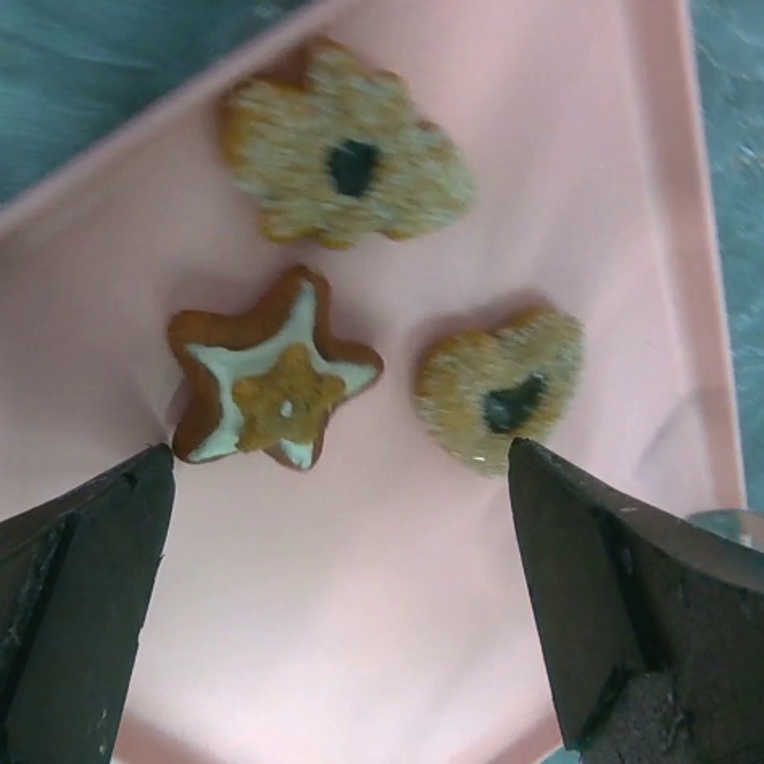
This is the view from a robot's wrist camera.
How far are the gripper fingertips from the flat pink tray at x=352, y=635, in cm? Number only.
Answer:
8.8
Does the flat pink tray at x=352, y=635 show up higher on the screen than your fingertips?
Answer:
no
